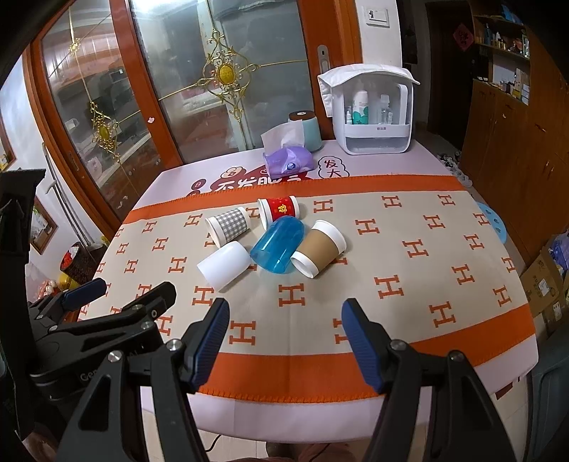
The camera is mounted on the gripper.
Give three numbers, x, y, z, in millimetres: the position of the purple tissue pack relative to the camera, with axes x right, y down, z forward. [6, -237, 586]
